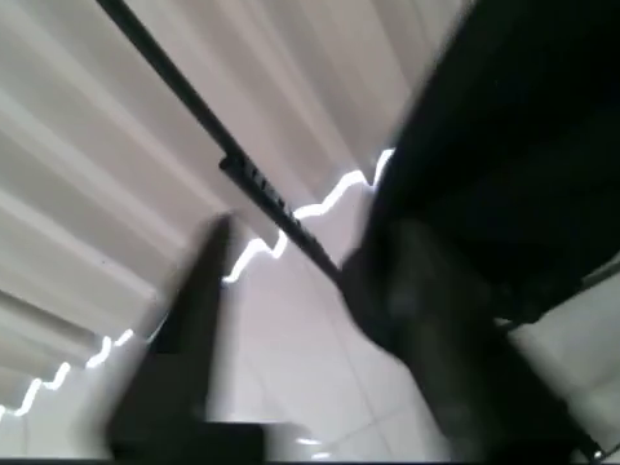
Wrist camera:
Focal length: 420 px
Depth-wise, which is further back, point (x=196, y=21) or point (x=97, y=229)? point (x=97, y=229)
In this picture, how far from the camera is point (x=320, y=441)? 1.029 m
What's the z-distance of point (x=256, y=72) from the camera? 1.137 m
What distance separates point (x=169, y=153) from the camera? 1.179 m
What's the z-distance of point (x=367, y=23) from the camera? 1.177 m
